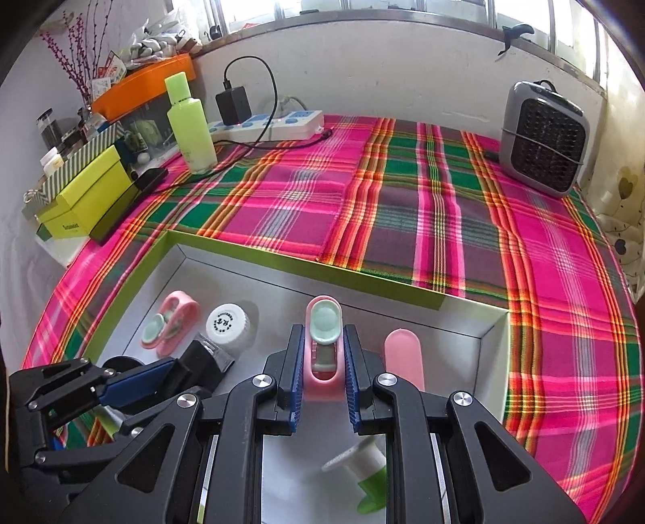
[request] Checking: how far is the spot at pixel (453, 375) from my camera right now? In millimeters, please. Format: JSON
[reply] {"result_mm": 115}
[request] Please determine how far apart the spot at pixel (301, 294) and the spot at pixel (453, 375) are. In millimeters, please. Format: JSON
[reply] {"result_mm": 107}
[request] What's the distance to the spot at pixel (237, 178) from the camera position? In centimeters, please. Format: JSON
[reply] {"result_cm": 27.4}
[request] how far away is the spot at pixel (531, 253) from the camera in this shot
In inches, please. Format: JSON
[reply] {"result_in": 6.2}
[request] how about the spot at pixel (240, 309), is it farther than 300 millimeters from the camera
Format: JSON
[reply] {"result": false}
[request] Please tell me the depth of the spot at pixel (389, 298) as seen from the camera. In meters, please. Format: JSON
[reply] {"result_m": 0.128}
